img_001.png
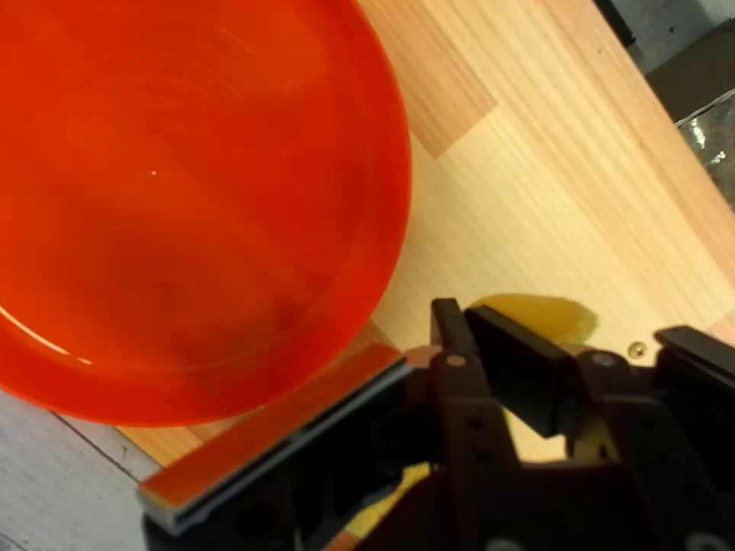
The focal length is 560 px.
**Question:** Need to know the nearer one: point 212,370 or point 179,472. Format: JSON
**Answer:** {"value": "point 179,472"}

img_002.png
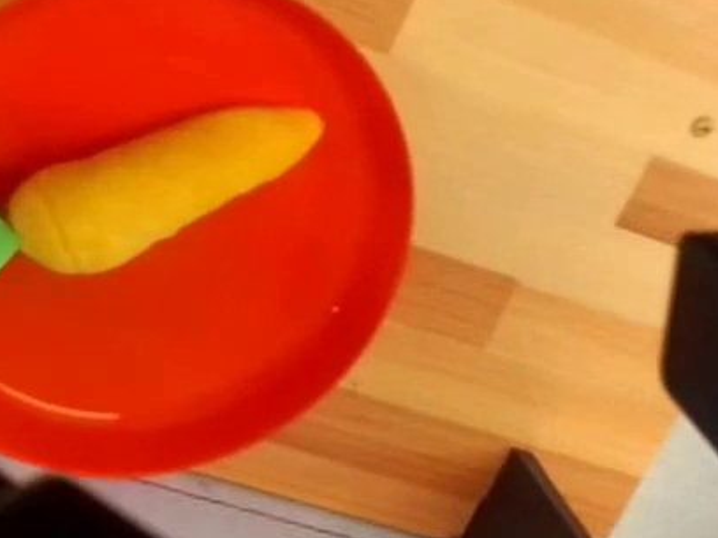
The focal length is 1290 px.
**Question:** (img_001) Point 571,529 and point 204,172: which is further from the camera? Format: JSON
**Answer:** {"value": "point 204,172"}

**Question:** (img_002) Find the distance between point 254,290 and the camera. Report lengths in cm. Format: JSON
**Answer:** {"value_cm": 45.9}

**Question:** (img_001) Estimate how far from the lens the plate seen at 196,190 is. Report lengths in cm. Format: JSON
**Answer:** {"value_cm": 21.1}

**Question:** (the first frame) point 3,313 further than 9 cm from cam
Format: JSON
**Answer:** {"value": true}

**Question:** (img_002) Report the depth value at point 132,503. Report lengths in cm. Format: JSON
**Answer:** {"value_cm": 45.5}

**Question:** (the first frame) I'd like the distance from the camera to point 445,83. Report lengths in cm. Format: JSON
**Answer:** {"value_cm": 20.9}

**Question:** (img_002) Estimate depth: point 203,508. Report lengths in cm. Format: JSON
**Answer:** {"value_cm": 46.9}

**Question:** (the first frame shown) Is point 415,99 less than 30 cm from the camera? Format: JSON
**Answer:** {"value": true}

